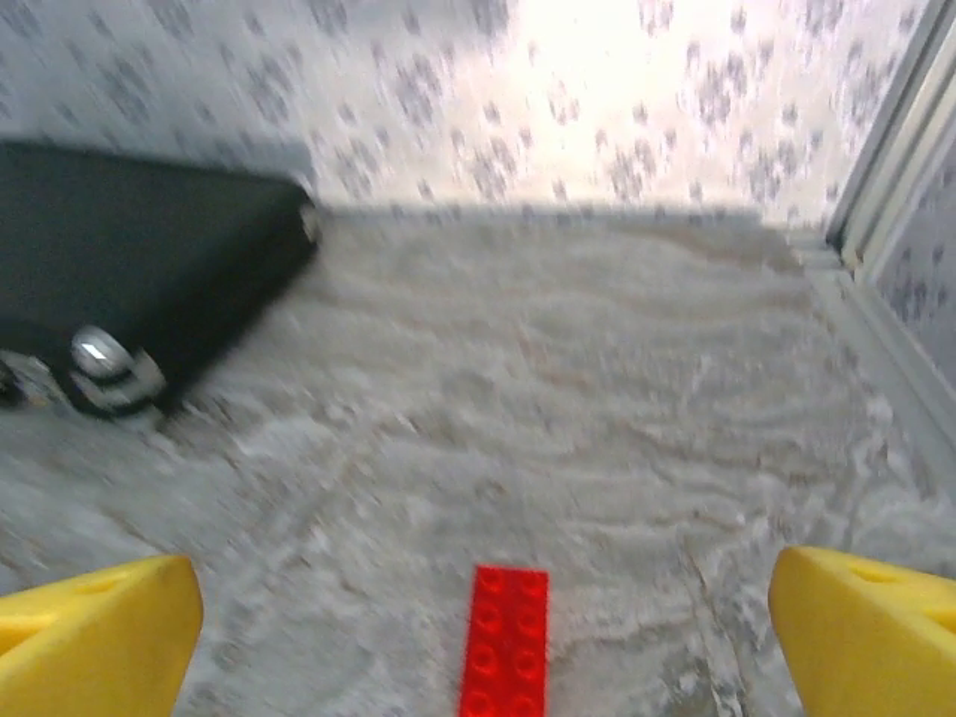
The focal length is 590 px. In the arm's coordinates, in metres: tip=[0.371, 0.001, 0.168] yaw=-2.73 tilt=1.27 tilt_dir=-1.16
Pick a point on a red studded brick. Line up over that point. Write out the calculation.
Red studded brick: pixel (504, 644)
Where the gripper would land: below the image
Error right in the image ≈ 0.007 m
Error up in the image ≈ 0.045 m
Image right, in the arm's axes = (cos(yaw), sin(yaw)) = (cos(-2.73), sin(-2.73)) = (-0.916, -0.400)
Image up, in the arm's axes = (-sin(yaw), cos(yaw)) = (0.400, -0.916)
Move = error right × image right + error up × image up = 0.007 × (-0.916, -0.400) + 0.045 × (0.400, -0.916) = (0.012, -0.044) m
New position = tip + move = (0.371, 0.001) + (0.012, -0.044) = (0.383, -0.043) m
Length of the move = √(0.012² + (-0.044)²) = 0.046 m
Already lined up (within 0.02 m)? 0.046 ≥ 0.02, so no
